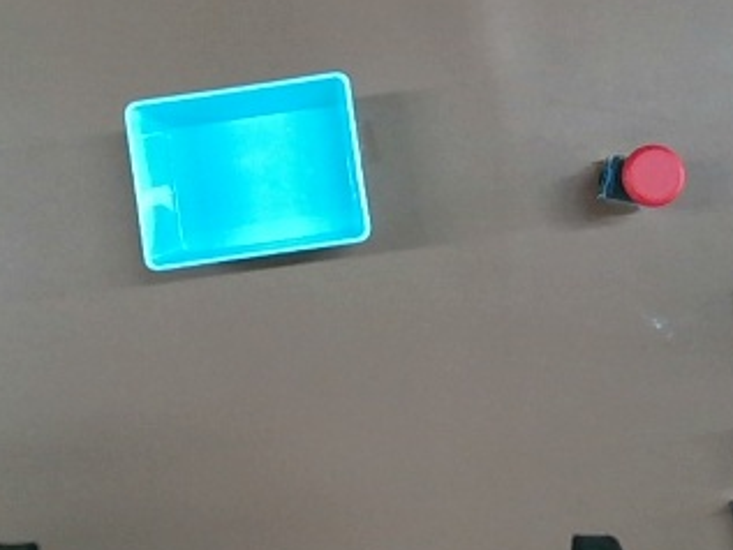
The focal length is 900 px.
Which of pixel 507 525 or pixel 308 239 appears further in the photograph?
pixel 507 525

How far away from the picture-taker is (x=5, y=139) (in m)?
0.632

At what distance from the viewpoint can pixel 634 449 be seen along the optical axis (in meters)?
0.633

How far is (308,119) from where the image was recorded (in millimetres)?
627

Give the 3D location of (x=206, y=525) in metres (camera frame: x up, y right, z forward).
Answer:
(-0.175, -0.112, 0.639)

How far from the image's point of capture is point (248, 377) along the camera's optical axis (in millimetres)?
635

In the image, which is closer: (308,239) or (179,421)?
(308,239)

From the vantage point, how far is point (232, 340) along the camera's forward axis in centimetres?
63.5

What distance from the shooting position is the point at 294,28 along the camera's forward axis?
62.6 cm

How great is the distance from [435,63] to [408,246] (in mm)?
130

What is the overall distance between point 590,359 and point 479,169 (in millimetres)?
154

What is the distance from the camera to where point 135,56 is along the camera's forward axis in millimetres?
629

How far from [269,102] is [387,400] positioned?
0.727 ft

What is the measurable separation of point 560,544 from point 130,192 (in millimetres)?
390

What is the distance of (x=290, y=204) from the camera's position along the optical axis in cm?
63.1

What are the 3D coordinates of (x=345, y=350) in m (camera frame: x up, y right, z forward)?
(-0.052, -0.015, 0.633)

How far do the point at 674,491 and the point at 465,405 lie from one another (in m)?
0.157

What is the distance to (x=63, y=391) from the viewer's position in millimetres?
638

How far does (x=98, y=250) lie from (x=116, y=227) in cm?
2.1

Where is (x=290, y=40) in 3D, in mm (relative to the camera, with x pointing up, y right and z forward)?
(166, -54, 626)
